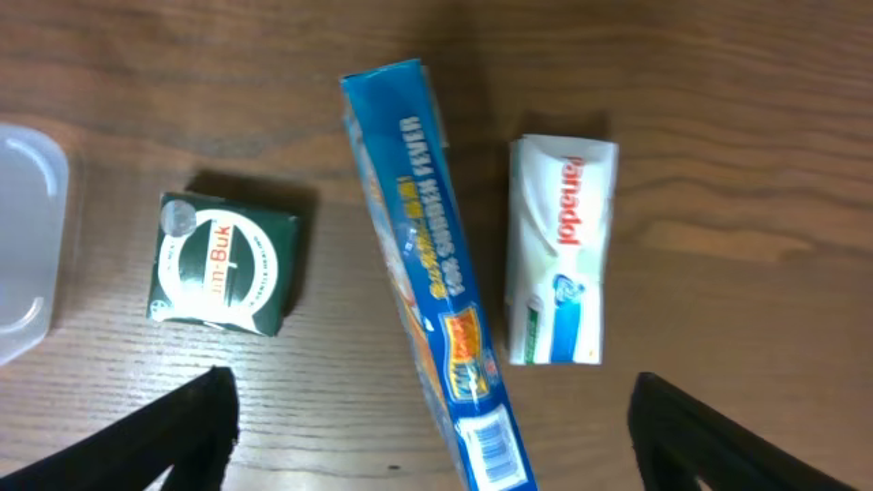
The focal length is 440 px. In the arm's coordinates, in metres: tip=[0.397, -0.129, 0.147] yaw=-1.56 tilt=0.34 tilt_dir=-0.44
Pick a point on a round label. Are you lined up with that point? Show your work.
Round label: at (224, 266)
Going straight down, the gripper lands at: (405, 318)
Offset right in the picture ≈ -0.082 m
Offset up in the picture ≈ 0.008 m
Picture right, in the arm's axes = (cos(yaw), sin(yaw)) = (cos(-1.56), sin(-1.56)) = (0.011, -1.000)
Picture up, in the arm's axes = (-sin(yaw), cos(yaw)) = (1.000, 0.011)
Move = offset right × picture right + offset up × picture up = -0.082 × (0.011, -1.000) + 0.008 × (1.000, 0.011) = (0.007, 0.082) m
Goal = tip + move = (0.397, -0.129) + (0.007, 0.082) = (0.404, -0.047) m
Distance to move = √(0.007² + 0.082²) = 0.082 m
Lined up (within 0.02 m)? 0.082 ≥ 0.02, so no
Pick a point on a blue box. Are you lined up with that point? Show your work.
Blue box: at (424, 259)
Going straight down, the gripper lands at: (405, 318)
Offset right in the picture ≈ 0.005 m
Offset up in the picture ≈ 0.023 m
Picture right, in the arm's axes = (cos(yaw), sin(yaw)) = (cos(-1.56), sin(-1.56)) = (0.011, -1.000)
Picture up, in the arm's axes = (-sin(yaw), cos(yaw)) = (1.000, 0.011)
Move = offset right × picture right + offset up × picture up = 0.005 × (0.011, -1.000) + 0.023 × (1.000, 0.011) = (0.023, -0.005) m
Goal = tip + move = (0.397, -0.129) + (0.023, -0.005) = (0.420, -0.134) m
Distance to move = √(0.023² + (-0.005)²) = 0.024 m
Lined up (within 0.02 m)? 0.024 ≥ 0.02, so no
